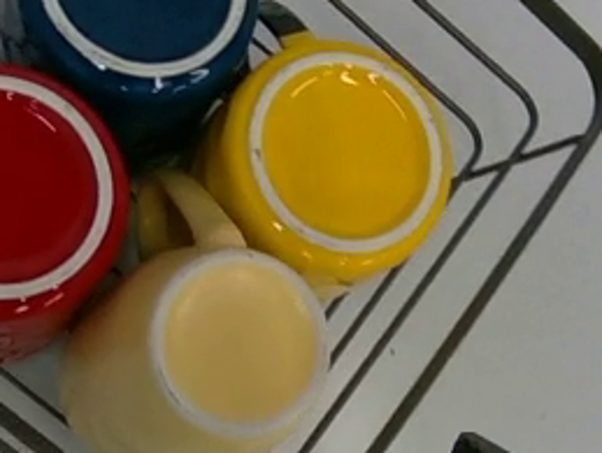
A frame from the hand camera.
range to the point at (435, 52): 47.2 centimetres
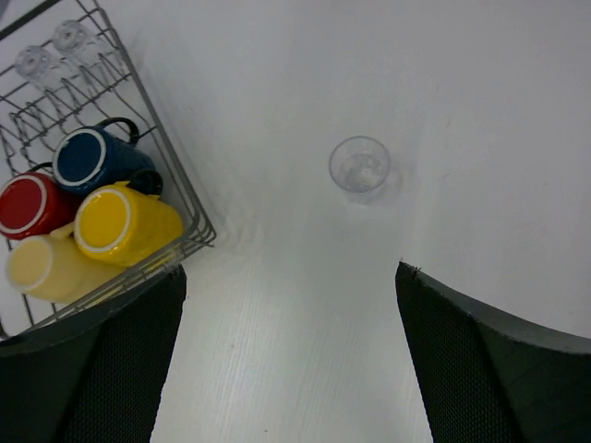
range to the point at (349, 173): 44.6 centimetres
